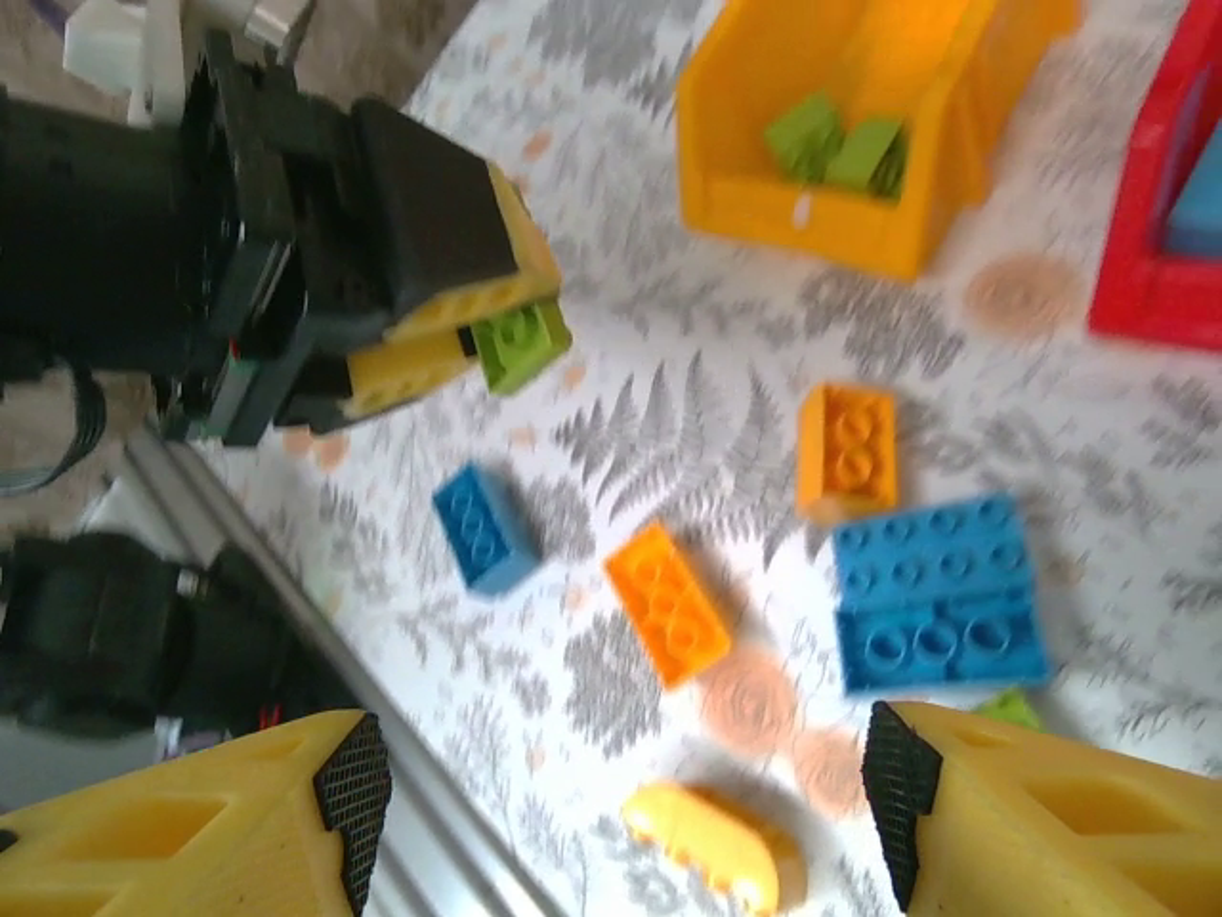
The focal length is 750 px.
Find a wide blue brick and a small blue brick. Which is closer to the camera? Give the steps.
Wide blue brick: at (936, 589), depth ≈ 25.3 cm
Small blue brick: at (482, 528), depth ≈ 36.9 cm
Depths: 25.3 < 36.9
Answer: wide blue brick
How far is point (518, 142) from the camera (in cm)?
50.4
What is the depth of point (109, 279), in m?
0.149
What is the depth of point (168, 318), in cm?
15.9
